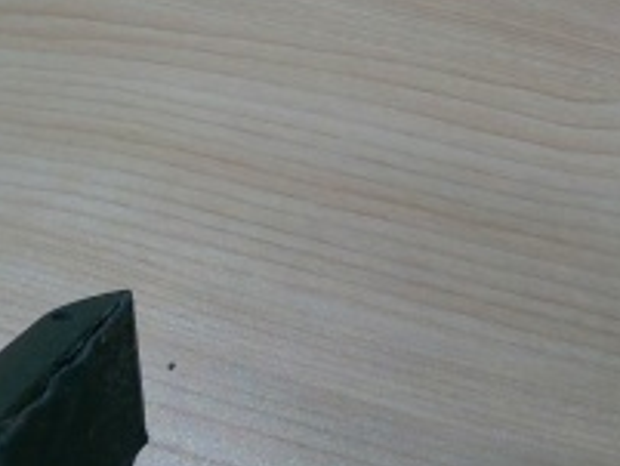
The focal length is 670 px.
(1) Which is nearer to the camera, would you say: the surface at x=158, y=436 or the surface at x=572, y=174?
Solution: the surface at x=158, y=436
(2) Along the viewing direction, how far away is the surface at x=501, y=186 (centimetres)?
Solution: ~16.0 cm
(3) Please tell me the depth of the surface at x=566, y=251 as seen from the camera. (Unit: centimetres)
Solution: ~14.7 cm
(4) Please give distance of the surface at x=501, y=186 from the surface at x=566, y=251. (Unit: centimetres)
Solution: ~2.3 cm
